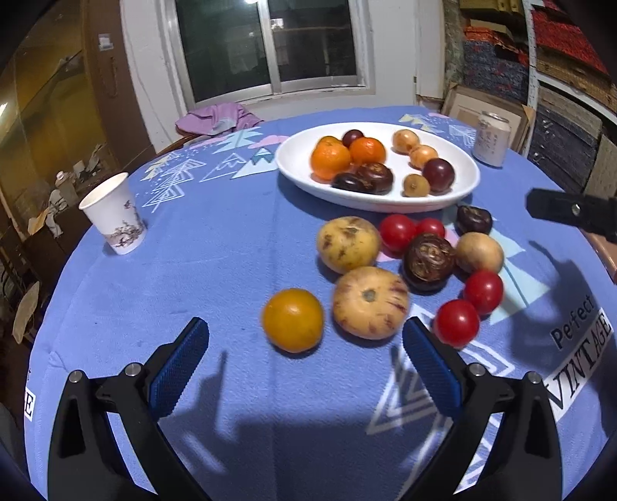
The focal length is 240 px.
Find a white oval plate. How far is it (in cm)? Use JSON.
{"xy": [292, 157], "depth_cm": 29.1}
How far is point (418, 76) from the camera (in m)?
1.047
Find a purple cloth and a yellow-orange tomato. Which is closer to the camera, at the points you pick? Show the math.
Purple cloth: pixel (228, 117), depth ~ 89.2 cm
Yellow-orange tomato: pixel (292, 317), depth ~ 12.0 cm
Compare the depths: 12.0 < 89.2
Closer: yellow-orange tomato
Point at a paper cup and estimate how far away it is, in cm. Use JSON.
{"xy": [108, 205], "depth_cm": 18.7}
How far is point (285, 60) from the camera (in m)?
1.042
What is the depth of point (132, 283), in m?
0.192
